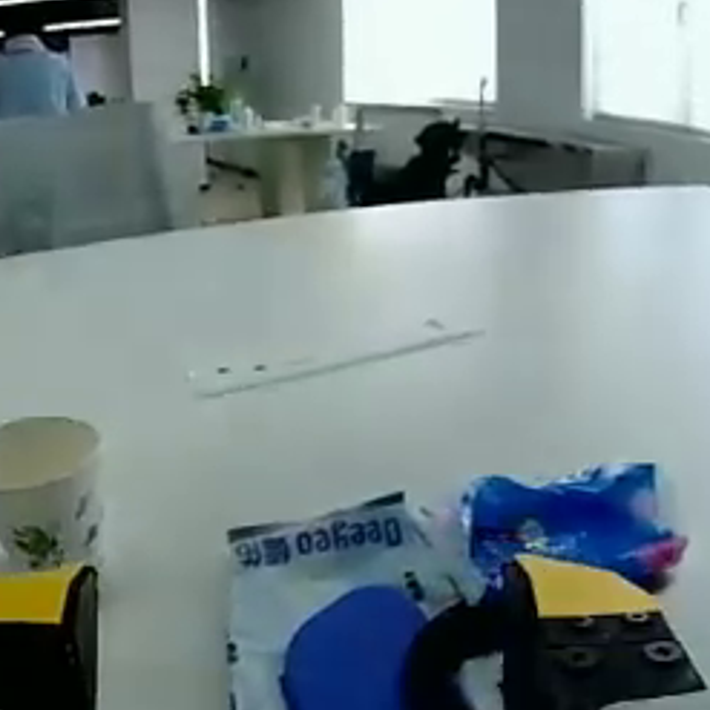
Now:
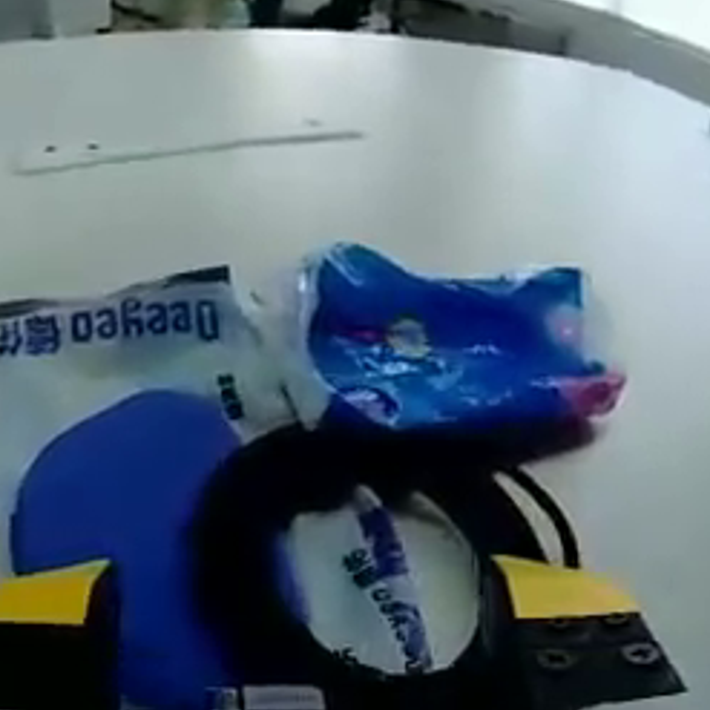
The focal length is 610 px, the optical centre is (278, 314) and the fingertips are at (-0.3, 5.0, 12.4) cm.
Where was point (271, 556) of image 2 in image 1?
[450, 688]
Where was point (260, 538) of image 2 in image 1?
[443, 678]
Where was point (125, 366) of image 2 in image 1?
[339, 570]
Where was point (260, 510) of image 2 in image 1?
[442, 660]
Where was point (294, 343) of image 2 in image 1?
[461, 553]
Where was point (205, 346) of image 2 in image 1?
[392, 550]
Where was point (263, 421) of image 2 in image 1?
[439, 601]
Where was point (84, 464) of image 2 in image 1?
[326, 640]
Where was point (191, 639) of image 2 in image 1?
out of view
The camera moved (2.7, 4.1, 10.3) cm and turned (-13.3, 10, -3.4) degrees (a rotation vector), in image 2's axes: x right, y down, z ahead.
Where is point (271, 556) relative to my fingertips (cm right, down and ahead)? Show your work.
In image 1: (450, 688)
Lens distortion: too large to triangulate
Depth by eye ~ 15.3 cm
Right of the camera ~ -0.2 cm
Down from the camera ~ 6.4 cm
Offset = (right, down, depth) - fingertips = (-0.2, 6.4, 15.3) - (-0.3, 5.0, 12.4) = (0.1, 1.4, 2.9) cm
Between the fingers? no
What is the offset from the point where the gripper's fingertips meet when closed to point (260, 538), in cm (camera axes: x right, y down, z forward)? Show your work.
In image 1: (443, 678)
Lens distortion: too large to triangulate
Depth by eye ~ 15.5 cm
Right of the camera ~ -0.5 cm
Down from the camera ~ 6.0 cm
Offset = (right, down, depth) - fingertips = (-0.5, 6.0, 15.5) - (-0.3, 5.0, 12.4) = (-0.2, 1.0, 3.1) cm
Between the fingers? no
